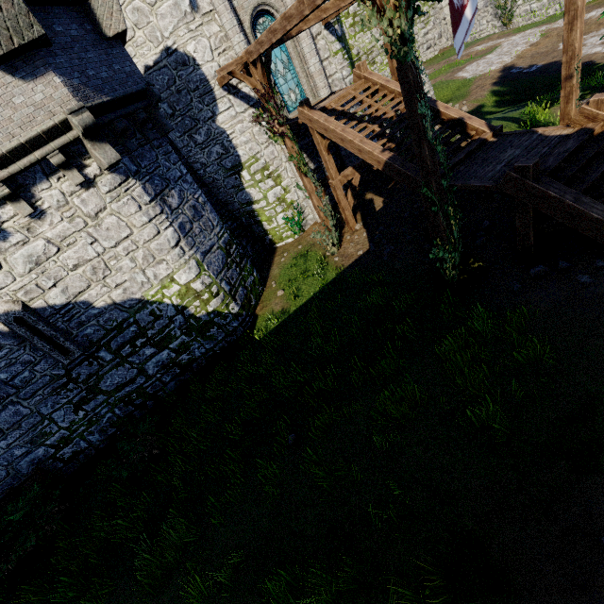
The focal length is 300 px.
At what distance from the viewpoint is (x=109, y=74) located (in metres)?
8.49

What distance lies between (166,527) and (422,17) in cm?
4070

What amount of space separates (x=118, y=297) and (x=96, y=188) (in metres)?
3.33

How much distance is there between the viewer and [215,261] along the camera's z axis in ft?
38.2

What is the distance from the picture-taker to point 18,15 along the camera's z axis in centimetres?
621

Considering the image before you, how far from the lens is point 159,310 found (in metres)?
10.6

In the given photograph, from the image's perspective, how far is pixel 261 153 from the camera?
47.2 feet

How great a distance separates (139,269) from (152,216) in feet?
5.77

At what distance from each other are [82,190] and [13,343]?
4971 millimetres

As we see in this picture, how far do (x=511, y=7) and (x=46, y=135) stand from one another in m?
35.9

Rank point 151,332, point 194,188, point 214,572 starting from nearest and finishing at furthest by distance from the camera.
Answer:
point 214,572, point 151,332, point 194,188

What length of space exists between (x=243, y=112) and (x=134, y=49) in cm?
464

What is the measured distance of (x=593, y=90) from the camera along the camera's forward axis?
12078 mm

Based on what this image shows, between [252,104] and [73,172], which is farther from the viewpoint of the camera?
[252,104]

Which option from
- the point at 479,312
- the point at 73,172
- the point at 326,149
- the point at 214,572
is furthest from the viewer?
the point at 326,149

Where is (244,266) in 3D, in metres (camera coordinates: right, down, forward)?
(-2.51, -1.56, 13.30)

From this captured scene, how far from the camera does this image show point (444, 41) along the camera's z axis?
97.1 ft

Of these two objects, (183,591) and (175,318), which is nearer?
(183,591)

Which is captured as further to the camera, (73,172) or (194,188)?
(194,188)

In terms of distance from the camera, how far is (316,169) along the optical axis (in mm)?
16094

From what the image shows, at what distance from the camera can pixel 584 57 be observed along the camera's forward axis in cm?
1603

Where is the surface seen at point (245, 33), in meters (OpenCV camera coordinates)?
(-2.31, -11.04, 12.41)

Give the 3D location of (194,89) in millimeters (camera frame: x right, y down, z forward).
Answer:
(-4475, -8891, 12617)
